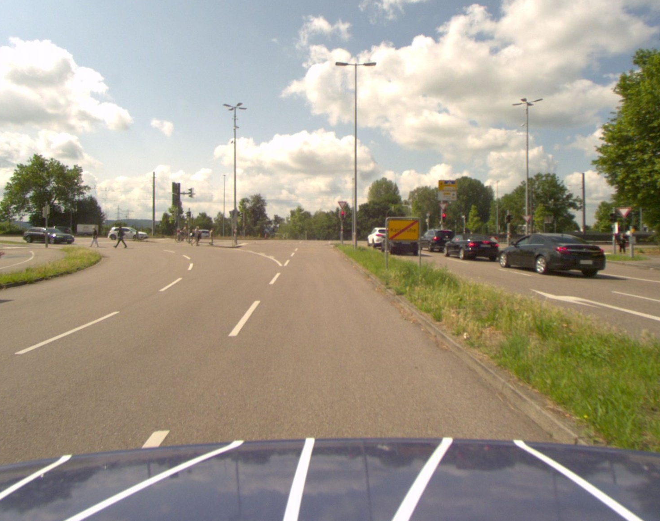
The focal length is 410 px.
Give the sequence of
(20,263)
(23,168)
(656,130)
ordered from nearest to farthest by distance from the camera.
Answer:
(20,263), (656,130), (23,168)

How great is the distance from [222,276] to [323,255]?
34.0 feet

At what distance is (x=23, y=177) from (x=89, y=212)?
37.0 feet

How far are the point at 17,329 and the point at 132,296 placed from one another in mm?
3622

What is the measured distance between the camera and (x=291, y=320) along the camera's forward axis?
7.76 metres

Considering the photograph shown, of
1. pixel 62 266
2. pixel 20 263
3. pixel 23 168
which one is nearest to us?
pixel 62 266

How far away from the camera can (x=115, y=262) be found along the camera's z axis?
69.1 feet

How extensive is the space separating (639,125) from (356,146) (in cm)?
2188

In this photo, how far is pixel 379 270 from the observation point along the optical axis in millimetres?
13854

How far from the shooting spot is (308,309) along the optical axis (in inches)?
348

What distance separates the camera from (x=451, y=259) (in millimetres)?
22226

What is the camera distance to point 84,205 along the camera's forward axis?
2799 inches

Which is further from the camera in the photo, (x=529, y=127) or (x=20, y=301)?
(x=529, y=127)

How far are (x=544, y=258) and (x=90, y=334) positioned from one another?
13.6 m

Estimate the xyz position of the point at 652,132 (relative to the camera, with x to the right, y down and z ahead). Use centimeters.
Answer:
(2476, -999, 3215)

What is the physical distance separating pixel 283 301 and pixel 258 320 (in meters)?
2.13

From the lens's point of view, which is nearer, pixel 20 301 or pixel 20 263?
pixel 20 301

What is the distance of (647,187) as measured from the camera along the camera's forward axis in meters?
31.8

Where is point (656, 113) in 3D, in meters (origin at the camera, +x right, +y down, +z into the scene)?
(23.09, -10.49, 29.49)

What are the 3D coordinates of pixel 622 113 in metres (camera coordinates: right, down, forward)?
(25.22, -12.80, 35.89)

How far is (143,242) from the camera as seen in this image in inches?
1559

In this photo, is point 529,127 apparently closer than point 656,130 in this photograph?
No

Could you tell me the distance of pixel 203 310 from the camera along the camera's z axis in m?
8.94
